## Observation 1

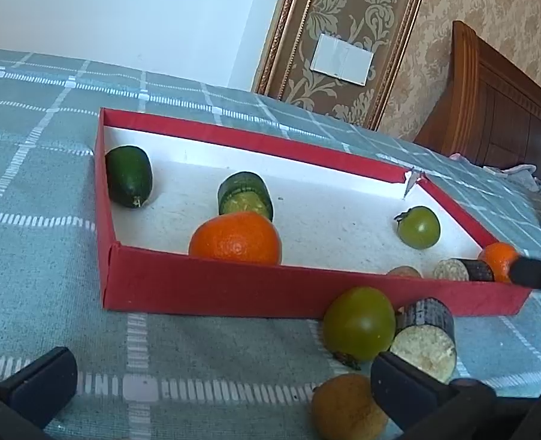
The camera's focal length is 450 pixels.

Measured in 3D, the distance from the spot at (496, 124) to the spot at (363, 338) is 1446 mm.
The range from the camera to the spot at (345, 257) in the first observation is 302 mm.
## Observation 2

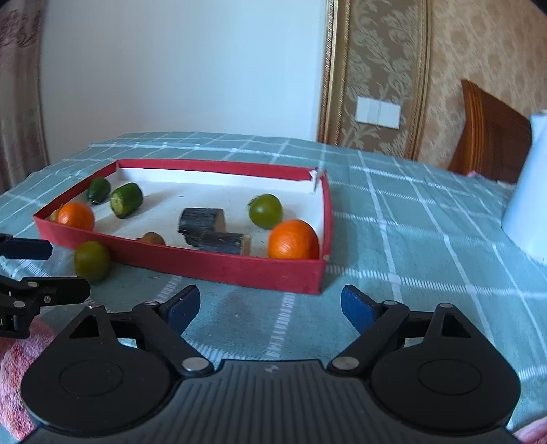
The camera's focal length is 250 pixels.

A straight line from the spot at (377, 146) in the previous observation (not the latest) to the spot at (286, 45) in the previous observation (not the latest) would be 358 mm long.
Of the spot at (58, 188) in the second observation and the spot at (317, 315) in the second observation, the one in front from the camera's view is the spot at (317, 315) in the second observation.
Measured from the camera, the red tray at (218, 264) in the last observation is 179 mm away.
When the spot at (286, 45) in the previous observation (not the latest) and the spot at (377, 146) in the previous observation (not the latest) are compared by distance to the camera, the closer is the spot at (377, 146) in the previous observation (not the latest).
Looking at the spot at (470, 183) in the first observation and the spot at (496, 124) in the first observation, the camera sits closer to the spot at (470, 183) in the first observation.
